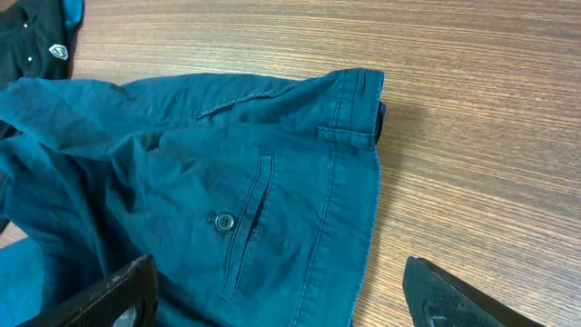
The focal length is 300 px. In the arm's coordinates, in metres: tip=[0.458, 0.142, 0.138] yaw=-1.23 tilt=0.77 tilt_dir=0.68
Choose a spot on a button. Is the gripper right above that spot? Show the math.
Button: pixel (224, 218)
Spot straight below the gripper: (343, 259)
Gap right in the picture ≈ -0.096 m
Gap up in the picture ≈ 0.032 m
Picture right, in the arm's axes = (cos(yaw), sin(yaw)) = (cos(-1.23), sin(-1.23)) = (0.334, -0.942)
Picture up, in the arm's axes = (-sin(yaw), cos(yaw)) = (0.942, 0.334)
Move = gap right × picture right + gap up × picture up = -0.096 × (0.334, -0.942) + 0.032 × (0.942, 0.334) = (-0.002, 0.101) m
New position = tip + move = (0.458, 0.142) + (-0.002, 0.101) = (0.456, 0.243) m
Length of the move = √((-0.002)² + 0.101²) = 0.101 m
Lined up (within 0.02 m)? 0.101 ≥ 0.02, so no
